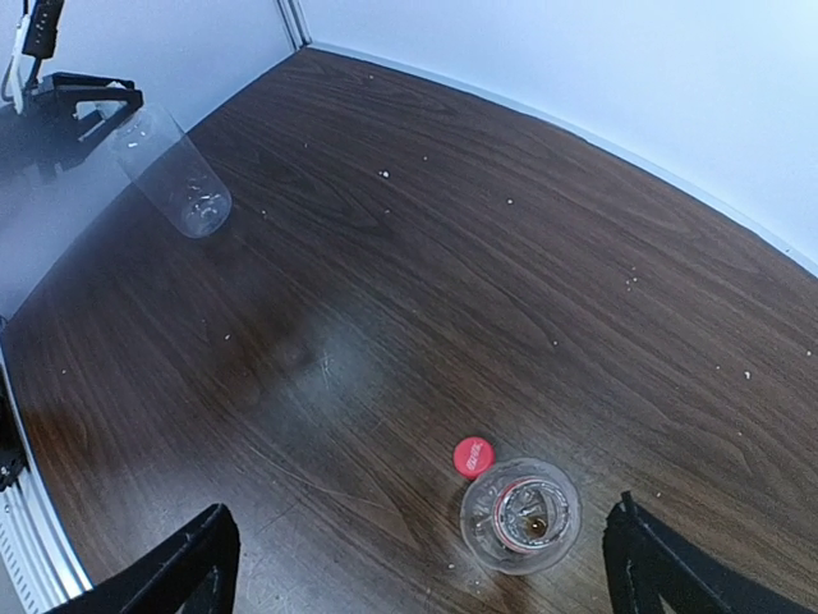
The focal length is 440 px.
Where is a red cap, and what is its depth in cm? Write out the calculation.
Pixel: (473, 453)
Edges: (458, 471), (488, 441)
Span in the image = sqrt((488 - 458)^2 + (471 - 441)^2) = 42 px
Physical span ≈ 3.0 cm
Distance from the camera = focal length * physical span / span in the image = 440 * 3.0 / 42 = 31.4 cm
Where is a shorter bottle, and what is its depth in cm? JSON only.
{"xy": [155, 152], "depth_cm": 31.9}
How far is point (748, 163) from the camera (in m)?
0.334
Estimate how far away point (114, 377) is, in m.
0.381
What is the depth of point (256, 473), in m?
0.319
